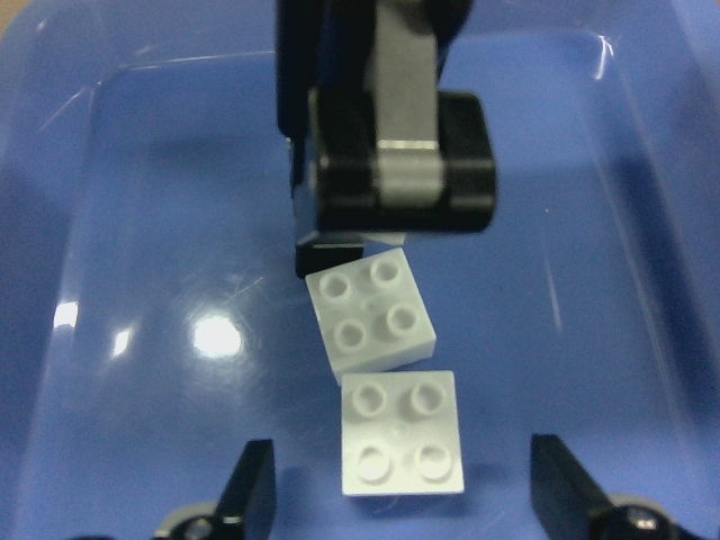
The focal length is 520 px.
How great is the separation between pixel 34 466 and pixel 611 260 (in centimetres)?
20.1

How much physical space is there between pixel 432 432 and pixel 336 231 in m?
0.084

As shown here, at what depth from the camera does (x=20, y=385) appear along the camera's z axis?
0.552 ft

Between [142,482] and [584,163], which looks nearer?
[142,482]

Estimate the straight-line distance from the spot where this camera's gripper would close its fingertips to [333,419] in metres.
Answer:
0.024

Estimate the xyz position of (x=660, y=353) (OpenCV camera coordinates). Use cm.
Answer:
(9.5, 2.7, 16.7)

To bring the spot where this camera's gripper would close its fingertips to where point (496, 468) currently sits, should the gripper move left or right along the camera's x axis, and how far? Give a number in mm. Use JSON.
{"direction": "right", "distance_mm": 28}

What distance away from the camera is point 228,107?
216 mm

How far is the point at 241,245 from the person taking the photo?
0.191m

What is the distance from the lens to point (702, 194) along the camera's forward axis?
0.567ft

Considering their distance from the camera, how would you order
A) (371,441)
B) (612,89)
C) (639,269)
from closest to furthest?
(371,441) → (639,269) → (612,89)

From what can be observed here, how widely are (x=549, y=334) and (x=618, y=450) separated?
0.039 meters

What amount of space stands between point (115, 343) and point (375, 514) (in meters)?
0.103

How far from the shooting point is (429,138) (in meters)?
0.076

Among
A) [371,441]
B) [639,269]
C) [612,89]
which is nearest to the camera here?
[371,441]

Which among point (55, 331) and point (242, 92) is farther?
point (242, 92)

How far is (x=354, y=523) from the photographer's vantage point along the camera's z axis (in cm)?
15.3

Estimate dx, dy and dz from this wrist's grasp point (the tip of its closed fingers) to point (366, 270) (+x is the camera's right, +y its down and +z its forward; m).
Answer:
(-0.011, -0.057, 0.001)

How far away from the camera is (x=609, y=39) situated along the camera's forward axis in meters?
0.217

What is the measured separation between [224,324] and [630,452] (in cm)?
13.4

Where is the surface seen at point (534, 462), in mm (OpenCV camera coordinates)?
(43, 48, 131)

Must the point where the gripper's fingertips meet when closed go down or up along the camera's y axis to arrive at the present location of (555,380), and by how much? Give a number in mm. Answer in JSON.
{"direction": "up", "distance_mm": 23}

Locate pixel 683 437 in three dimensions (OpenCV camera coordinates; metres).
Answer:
(0.096, 0.050, 0.156)

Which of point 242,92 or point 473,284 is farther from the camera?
point 242,92

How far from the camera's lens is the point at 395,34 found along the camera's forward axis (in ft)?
0.253

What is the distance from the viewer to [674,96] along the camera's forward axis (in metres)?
0.186
